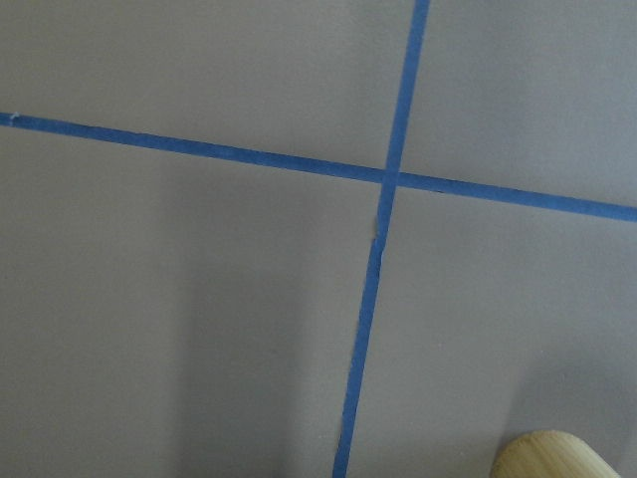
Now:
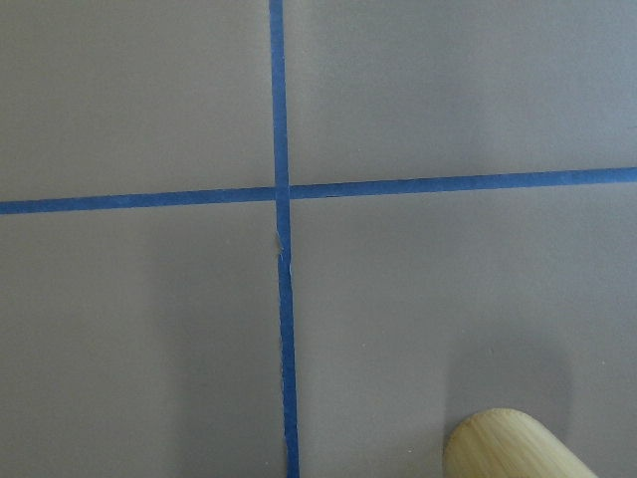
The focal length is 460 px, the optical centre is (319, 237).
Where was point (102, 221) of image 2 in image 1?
[200, 168]
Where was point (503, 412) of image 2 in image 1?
[564, 436]
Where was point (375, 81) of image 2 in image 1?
[512, 82]
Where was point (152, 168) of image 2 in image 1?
[262, 125]
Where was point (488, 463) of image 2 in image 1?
out of view
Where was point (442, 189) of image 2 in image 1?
[554, 208]
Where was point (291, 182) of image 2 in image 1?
[402, 169]
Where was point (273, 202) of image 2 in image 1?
[379, 185]
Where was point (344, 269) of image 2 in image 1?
[437, 267]
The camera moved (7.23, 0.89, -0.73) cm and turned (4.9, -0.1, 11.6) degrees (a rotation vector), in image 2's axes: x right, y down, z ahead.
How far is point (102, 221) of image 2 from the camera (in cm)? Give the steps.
In image 1: (200, 168)
Lens distortion: small
Corrected for the turn = (200, 168) rotated by (-4.9, 0.1, -11.6) degrees = (194, 233)
Parallax in x = 194 - 102 = 92 px
Pixels from centre = 194 - 319 = -125 px
Depth = (focal length × move right - pixels from centre × move ahead) / parallax = (460 × 7.23 - (-125) × (-0.73)) / 92 = (3325.8 - 91.25) / 92 = 3234.55 / 92 = 35.2 cm
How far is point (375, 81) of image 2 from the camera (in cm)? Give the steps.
In image 1: (512, 82)
Lens distortion: small
Corrected for the turn = (512, 82) rotated by (-4.9, 0.1, -11.6) degrees = (477, 90)
Parallax in x = 477 - 375 = 102 px
Pixels from centre = 477 - 319 = 158 px
Depth = (focal length × move right - pixels from centre × move ahead) / parallax = (460 × 7.23 - 158 × (-0.73)) / 102 = (3325.8 - (-115.34)) / 102 = 3441.14 / 102 = 33.7 cm
